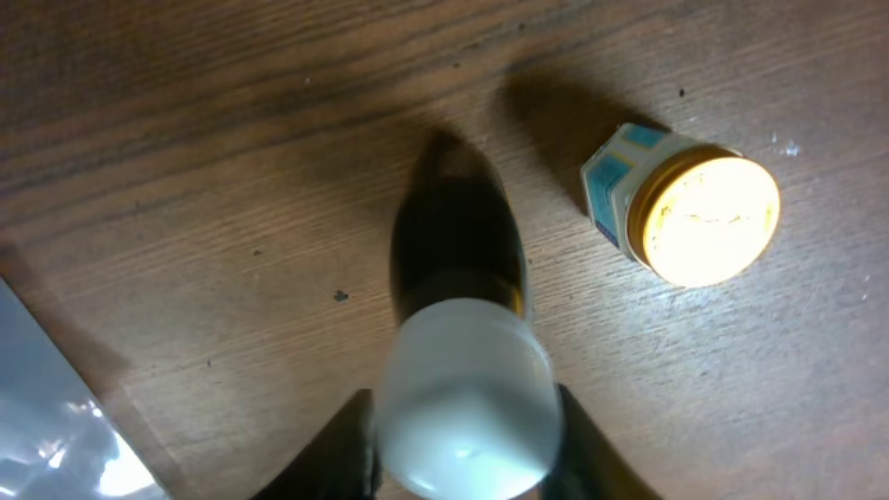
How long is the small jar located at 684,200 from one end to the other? about 5.9 centimetres
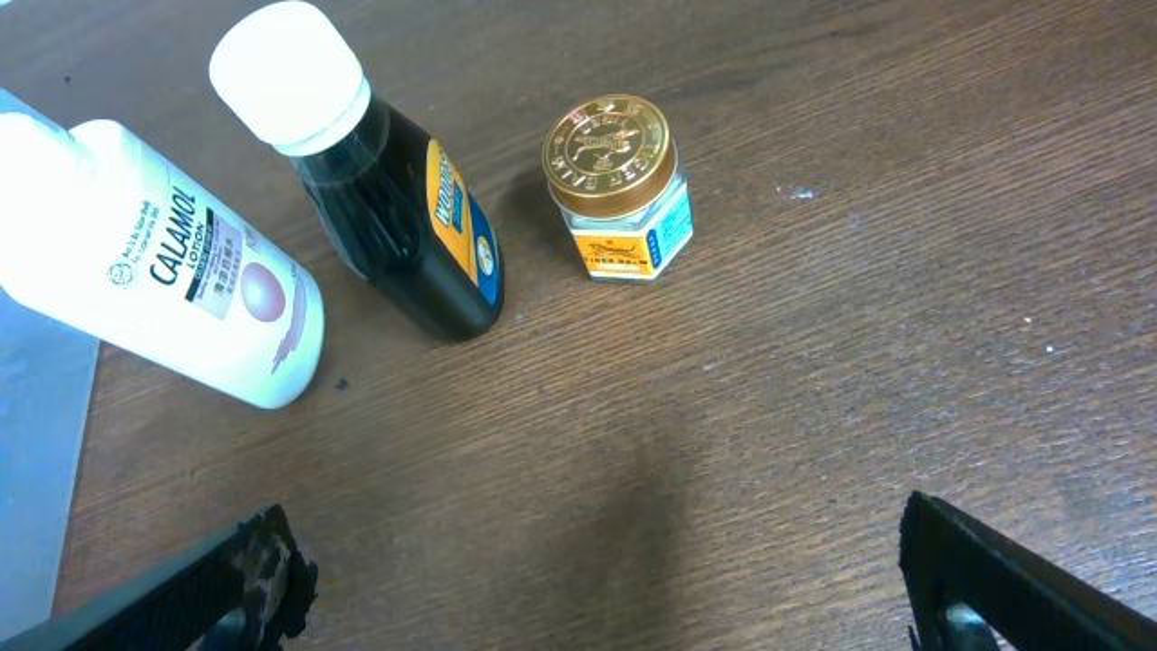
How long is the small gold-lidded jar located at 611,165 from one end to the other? about 5.9 centimetres
